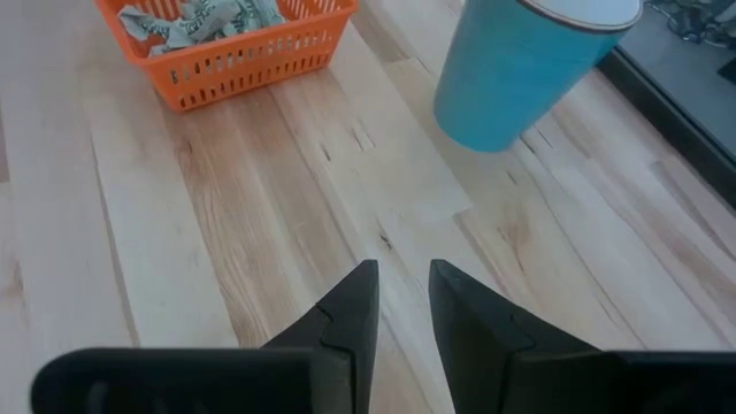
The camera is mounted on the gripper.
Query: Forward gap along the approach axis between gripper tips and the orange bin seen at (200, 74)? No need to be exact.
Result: roughly 15 centimeters
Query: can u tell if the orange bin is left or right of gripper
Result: left
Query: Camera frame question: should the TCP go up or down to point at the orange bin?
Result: up
